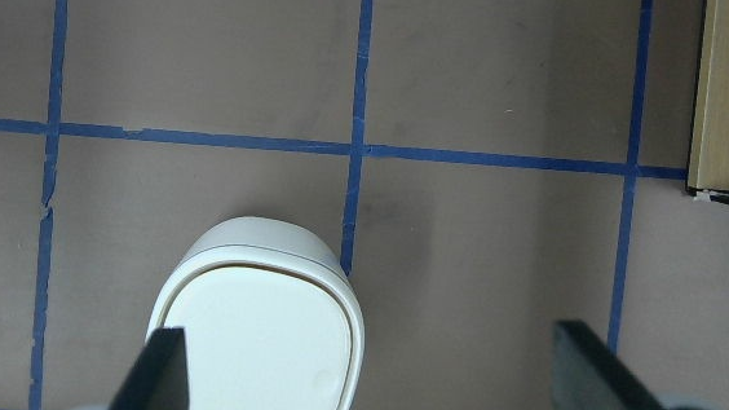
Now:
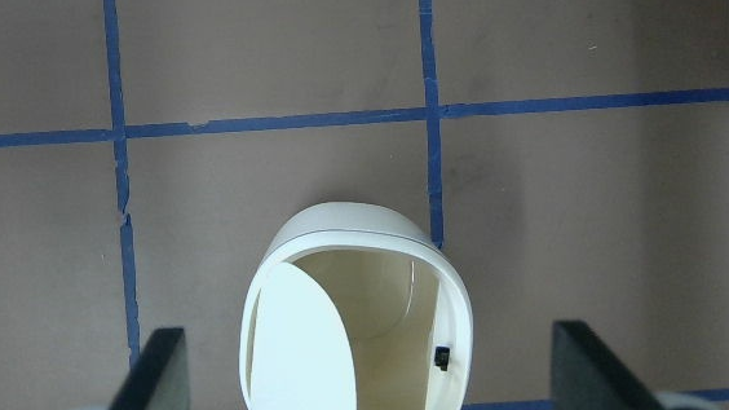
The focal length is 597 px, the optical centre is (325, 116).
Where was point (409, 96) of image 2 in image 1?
[337, 131]
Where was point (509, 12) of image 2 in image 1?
[439, 67]
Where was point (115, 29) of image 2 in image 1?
[64, 27]
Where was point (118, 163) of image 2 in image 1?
[47, 157]
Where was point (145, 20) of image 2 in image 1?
[94, 23]
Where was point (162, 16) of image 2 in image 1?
[112, 22]
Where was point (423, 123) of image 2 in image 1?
[346, 158]
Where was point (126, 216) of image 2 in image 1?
[48, 210]
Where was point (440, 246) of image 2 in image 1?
[347, 274]
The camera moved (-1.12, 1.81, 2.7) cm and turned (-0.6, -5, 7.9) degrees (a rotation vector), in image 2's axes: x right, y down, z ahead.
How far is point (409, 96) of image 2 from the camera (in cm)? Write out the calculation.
Match in image 1: (337, 131)
Lens distortion: small
With the camera's turn undone = (337, 131) rotated by (0.6, 5, -7.9) degrees = (391, 119)
Parallax in y = 119 - 96 = 23 px
Pixels from centre = 119 - 116 = 3 px
Depth = (focal length * move down - pixels from centre * move ahead) / parallax = (597 * 1.81 - 3 * 2.7) / 23 = (1080.57 - 8.1) / 23 = 1072.47 / 23 = 46.6 cm
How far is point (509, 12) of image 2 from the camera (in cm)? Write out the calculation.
Match in image 1: (439, 67)
Lens distortion: small
With the camera's turn undone = (439, 67) rotated by (0.6, 5, -7.9) degrees = (486, 40)
Parallax in y = 40 - 12 = 28 px
Pixels from centre = 40 - 116 = -76 px
Depth = (focal length * move down - pixels from centre * move ahead) / parallax = (597 * 1.81 - (-76) * 2.7) / 28 = (1080.57 - (-205.2)) / 28 = 1285.77 / 28 = 45.9 cm
